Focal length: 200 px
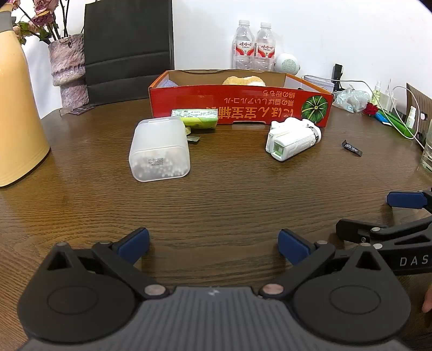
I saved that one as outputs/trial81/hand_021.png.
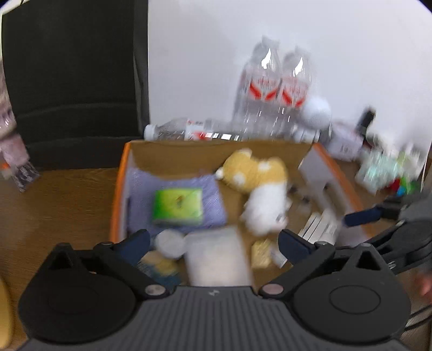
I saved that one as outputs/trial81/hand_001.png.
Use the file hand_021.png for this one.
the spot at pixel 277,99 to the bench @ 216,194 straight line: 21 centimetres
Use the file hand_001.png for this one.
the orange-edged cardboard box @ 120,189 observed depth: 22 centimetres
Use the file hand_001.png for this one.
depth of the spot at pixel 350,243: 25 centimetres
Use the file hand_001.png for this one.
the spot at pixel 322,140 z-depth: 46 centimetres
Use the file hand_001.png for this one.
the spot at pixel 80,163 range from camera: 30 centimetres
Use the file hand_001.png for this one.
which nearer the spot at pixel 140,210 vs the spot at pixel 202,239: The spot at pixel 202,239
